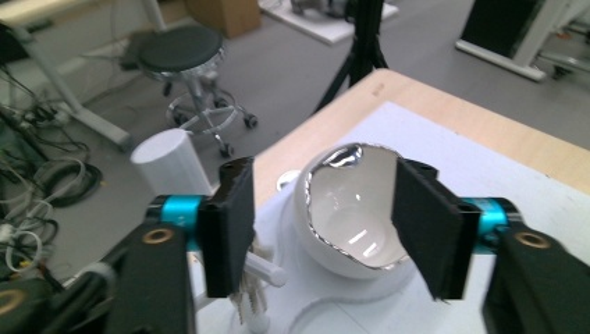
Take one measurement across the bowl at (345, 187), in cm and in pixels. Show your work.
True size ~ 12.4 cm
Opposite edges: (344, 145), (353, 277)
Apparent size = sqrt((353 - 344)**2 + (277 - 145)**2) = 132 px
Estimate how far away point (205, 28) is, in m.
1.181
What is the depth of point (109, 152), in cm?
140.9
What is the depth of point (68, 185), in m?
1.271
